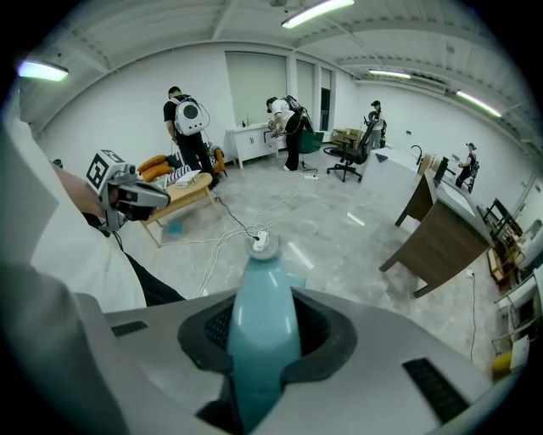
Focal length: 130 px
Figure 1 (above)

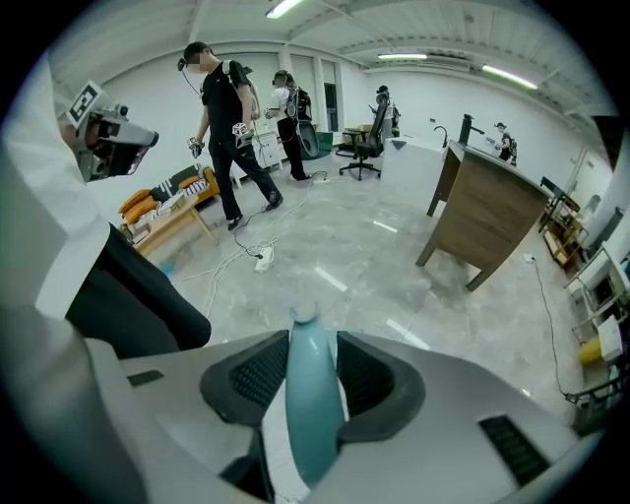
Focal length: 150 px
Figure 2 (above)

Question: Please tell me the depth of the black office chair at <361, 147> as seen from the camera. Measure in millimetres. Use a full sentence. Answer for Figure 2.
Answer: The black office chair at <361, 147> appears at a camera distance of 1640 mm.

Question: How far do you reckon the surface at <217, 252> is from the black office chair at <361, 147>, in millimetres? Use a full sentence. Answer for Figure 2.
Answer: Measured point to point, the surface at <217, 252> and the black office chair at <361, 147> are 2088 mm apart.

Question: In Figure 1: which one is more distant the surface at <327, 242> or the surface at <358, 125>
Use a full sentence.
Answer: Between the surface at <327, 242> and the surface at <358, 125>, the object deeper in the scene is the surface at <358, 125>.

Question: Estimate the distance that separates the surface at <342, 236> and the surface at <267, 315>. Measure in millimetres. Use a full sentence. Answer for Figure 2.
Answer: The direct distance between the surface at <342, 236> and the surface at <267, 315> works out to 795 mm.

